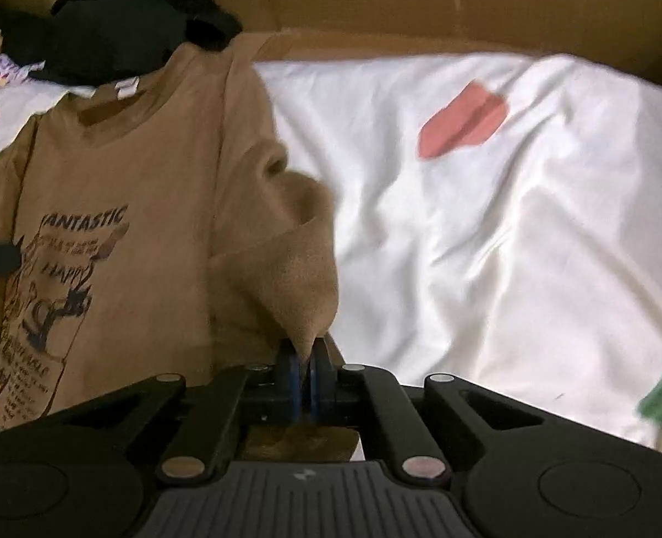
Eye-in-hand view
Looking at this photo, is the spot at pixel [469, 460] farther from the camera than the spot at pixel [472, 146]? Answer: No.
In this image, which is closer: the white sheet at pixel [503, 220] or the spot at pixel [42, 81]? Answer: white sheet at pixel [503, 220]
Any idea how far the white sheet at pixel [503, 220] is from the spot at pixel [340, 118]? Report lengths in m. Answer: 0.142
Is the spot at pixel [340, 118] nearer the camera than the spot at pixel [25, 3], or is it the reverse? Answer: spot at pixel [340, 118]
Tell me: the spot at pixel [422, 39] or the spot at pixel [131, 431], which is nearer the camera? Answer: spot at pixel [131, 431]
Between the spot at pixel [131, 431] and the spot at pixel [422, 39], how far is it? Report lengths in m. Answer: 0.408
